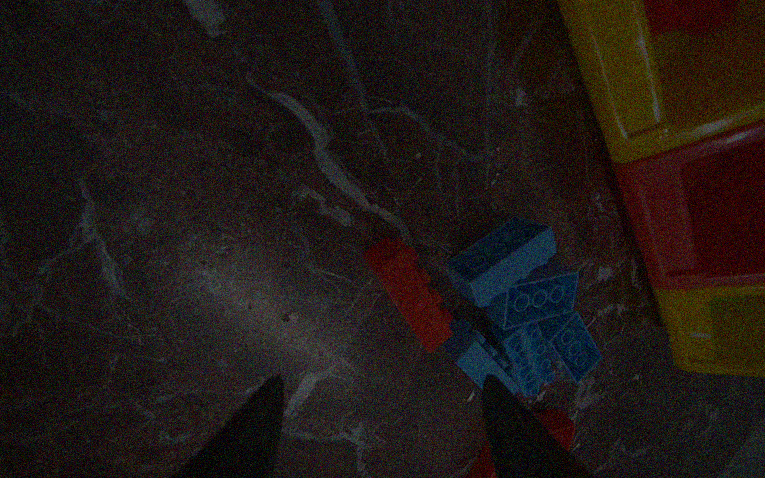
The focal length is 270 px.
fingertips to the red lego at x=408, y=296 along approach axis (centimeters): 5.8
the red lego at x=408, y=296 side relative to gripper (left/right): right
